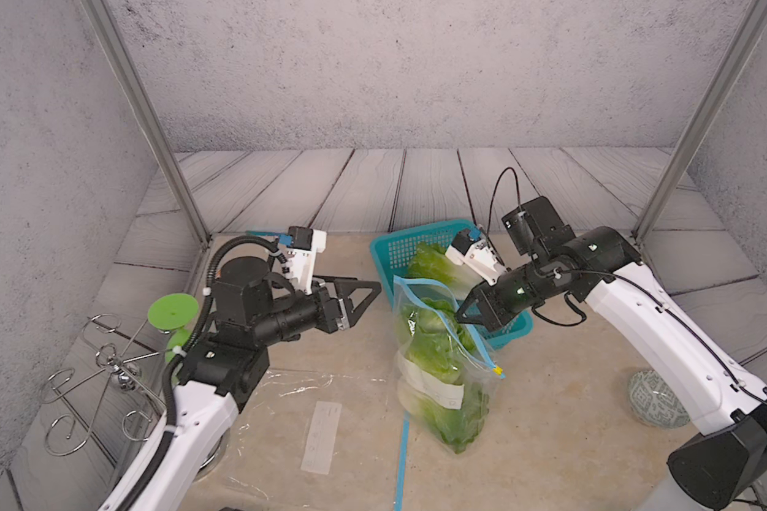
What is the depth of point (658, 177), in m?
1.137
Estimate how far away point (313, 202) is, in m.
1.197
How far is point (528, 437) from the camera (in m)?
0.887
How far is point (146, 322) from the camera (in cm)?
71.9
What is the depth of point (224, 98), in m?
0.984
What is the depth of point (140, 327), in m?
0.709
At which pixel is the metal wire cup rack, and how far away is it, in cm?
(118, 362), 64.8 cm
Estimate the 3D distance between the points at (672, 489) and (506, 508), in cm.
34.2
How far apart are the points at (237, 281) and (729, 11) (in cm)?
99.0
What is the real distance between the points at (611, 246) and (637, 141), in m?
0.674
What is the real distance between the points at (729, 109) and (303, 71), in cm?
87.7
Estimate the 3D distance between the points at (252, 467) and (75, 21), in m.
0.844
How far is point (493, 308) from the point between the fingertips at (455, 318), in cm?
10.7
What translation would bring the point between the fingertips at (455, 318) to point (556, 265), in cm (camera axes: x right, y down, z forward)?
9.1, -8.3, -20.0
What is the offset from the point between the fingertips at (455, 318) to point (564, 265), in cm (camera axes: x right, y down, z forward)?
9.6, -8.3, -21.1
